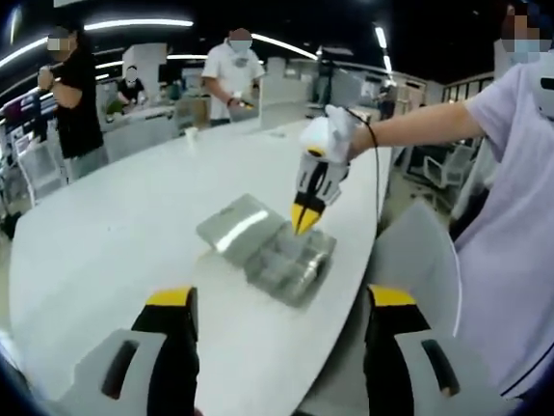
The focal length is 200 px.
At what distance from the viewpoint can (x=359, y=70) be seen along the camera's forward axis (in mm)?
4256

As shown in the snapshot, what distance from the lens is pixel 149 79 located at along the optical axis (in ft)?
12.840

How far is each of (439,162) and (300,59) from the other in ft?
14.082

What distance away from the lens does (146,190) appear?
24.18 inches

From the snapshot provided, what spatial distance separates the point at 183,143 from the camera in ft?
3.493

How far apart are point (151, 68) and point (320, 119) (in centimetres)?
611.7

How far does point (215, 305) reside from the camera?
317mm

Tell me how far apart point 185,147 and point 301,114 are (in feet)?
3.586

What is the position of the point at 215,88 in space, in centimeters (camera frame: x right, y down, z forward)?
(-49.0, -94.1, 137.3)

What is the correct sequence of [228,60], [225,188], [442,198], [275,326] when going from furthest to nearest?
[442,198] → [228,60] → [225,188] → [275,326]

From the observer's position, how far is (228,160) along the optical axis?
84.7cm

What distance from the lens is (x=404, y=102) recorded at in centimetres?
406.3

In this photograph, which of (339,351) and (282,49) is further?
(282,49)

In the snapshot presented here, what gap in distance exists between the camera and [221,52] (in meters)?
1.299

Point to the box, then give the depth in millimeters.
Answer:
(283, 262), 358 millimeters

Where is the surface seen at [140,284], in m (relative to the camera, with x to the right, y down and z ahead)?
(-0.273, 0.154, 0.323)

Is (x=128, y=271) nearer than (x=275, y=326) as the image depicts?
No

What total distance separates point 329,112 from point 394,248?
31.9 centimetres
